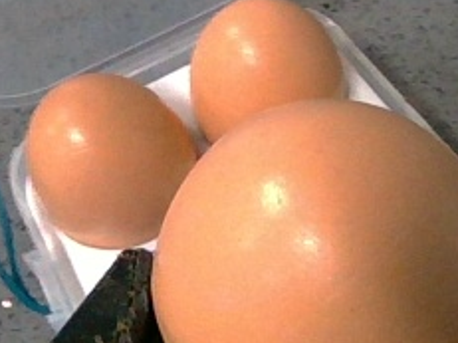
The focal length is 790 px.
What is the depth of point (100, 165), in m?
0.182
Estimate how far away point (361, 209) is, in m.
0.078
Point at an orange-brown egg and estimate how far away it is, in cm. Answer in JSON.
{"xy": [266, 54], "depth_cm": 19.5}
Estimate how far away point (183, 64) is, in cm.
22.6
